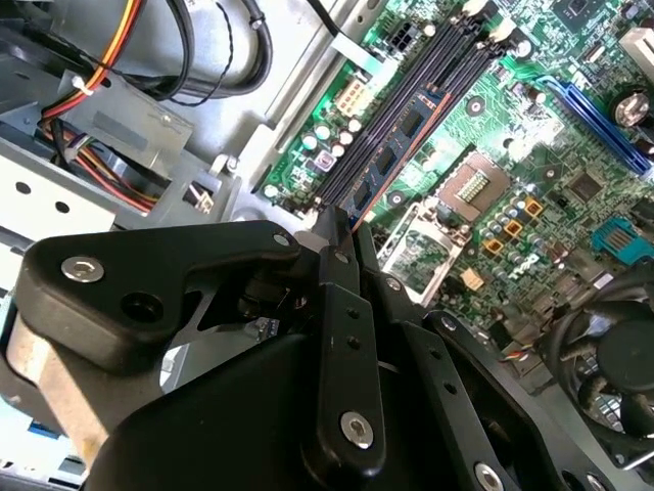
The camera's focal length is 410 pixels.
The depth at pixel [457, 62] is 0.229 m.
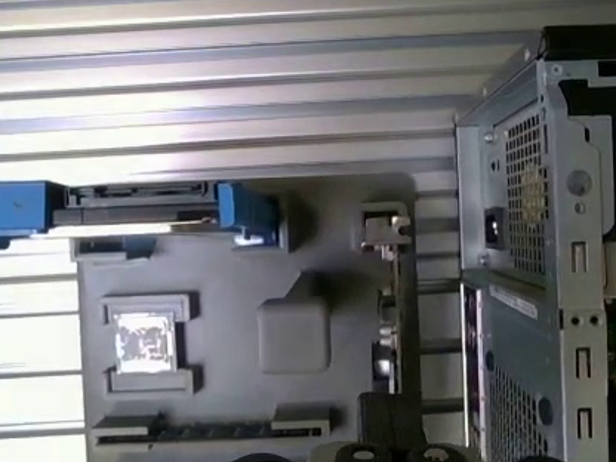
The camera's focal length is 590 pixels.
The depth at pixel [108, 397] is 0.372 m.
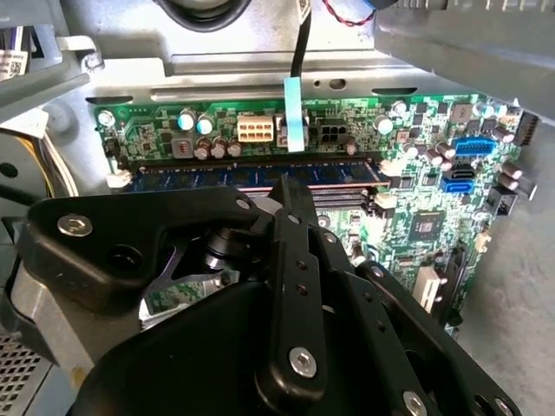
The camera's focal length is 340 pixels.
The depth at pixel [189, 360] is 0.061 m.
